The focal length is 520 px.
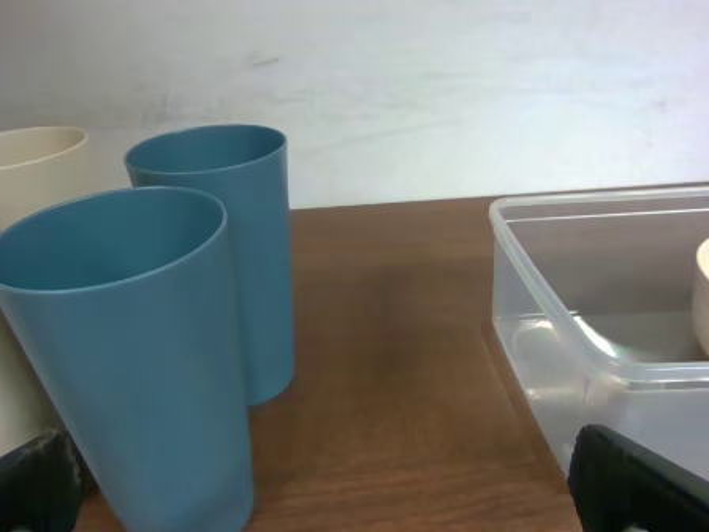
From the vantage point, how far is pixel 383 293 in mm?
457

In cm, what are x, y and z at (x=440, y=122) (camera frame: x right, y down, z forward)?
(10.0, -16.7, 60.6)

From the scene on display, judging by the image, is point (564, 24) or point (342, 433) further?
point (564, 24)

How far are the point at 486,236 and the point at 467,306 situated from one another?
13.6 centimetres

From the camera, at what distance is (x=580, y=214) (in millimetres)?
373

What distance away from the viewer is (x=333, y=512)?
10.68 inches

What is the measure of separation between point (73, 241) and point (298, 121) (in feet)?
1.300

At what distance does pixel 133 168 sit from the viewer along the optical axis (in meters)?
0.277

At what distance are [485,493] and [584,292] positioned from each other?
0.642 ft

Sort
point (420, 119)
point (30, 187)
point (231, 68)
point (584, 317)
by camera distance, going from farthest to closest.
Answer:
point (420, 119) → point (231, 68) → point (584, 317) → point (30, 187)

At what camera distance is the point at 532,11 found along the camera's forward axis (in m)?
0.556

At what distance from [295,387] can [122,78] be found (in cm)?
41.6

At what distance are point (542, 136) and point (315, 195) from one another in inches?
11.02

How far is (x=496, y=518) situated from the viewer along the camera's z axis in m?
0.267

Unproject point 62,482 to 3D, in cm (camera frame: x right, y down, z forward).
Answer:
(-5.1, 3.8, 8.6)

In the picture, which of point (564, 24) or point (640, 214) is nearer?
point (640, 214)

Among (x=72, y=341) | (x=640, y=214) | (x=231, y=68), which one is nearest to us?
(x=72, y=341)

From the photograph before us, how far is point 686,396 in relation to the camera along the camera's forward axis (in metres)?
0.228

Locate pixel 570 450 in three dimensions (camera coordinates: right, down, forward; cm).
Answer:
(11.5, 9.8, 27.7)

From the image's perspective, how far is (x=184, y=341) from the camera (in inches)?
7.35

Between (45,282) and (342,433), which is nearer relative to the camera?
(45,282)

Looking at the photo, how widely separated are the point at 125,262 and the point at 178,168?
0.093 m

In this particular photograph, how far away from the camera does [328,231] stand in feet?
1.870
